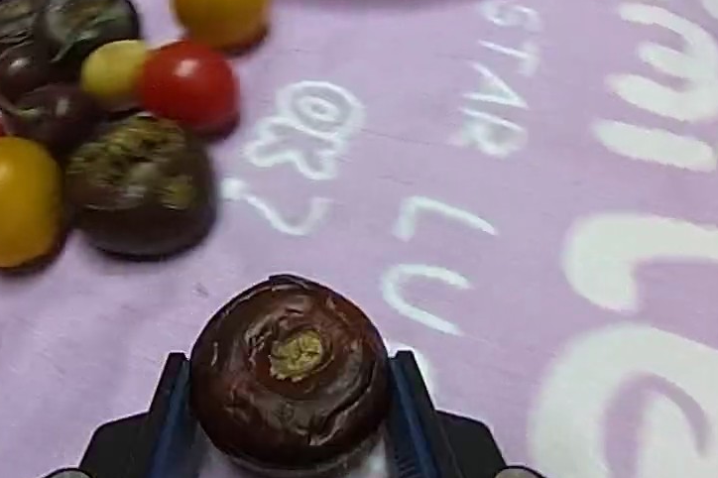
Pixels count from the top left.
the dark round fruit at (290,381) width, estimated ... 4 centimeters
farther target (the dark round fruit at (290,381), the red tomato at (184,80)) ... the red tomato
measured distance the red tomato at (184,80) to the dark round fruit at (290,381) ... 10 centimeters
